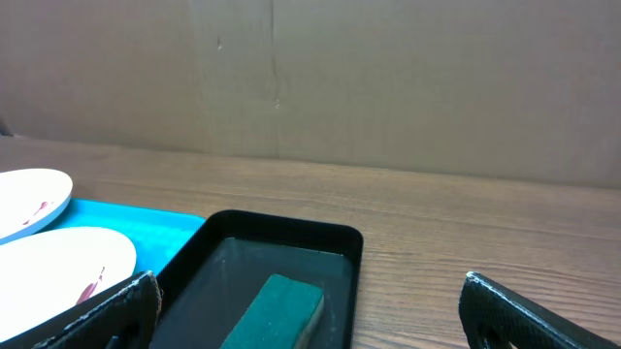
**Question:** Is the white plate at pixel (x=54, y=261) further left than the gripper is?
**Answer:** yes

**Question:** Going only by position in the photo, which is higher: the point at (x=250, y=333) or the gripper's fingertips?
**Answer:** The gripper's fingertips are higher in the photo.

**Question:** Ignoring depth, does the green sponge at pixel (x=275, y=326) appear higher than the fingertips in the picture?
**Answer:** No.

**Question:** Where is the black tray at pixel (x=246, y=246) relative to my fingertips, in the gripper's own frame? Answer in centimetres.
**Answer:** The fingertips will meet the black tray at pixel (x=246, y=246) after a gripper-frame move of 7.8 cm left, 17.6 cm down and 24.9 cm forward.

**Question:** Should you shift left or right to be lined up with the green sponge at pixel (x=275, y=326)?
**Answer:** For the green sponge at pixel (x=275, y=326), it's left.

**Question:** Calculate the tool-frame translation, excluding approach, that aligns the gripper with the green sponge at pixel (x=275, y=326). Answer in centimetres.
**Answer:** It's 2.8 cm left and 15.1 cm down.

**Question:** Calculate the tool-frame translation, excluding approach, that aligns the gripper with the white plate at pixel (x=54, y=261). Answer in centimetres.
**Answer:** Move the gripper 29.4 cm left and 17.1 cm down.

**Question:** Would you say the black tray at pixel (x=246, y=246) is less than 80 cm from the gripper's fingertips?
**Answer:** yes

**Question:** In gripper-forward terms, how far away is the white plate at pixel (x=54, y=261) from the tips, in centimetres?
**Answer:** Around 21.2 cm forward.

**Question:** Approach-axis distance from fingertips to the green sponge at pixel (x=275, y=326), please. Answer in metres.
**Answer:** Roughly 0.111 m ahead of the tips.

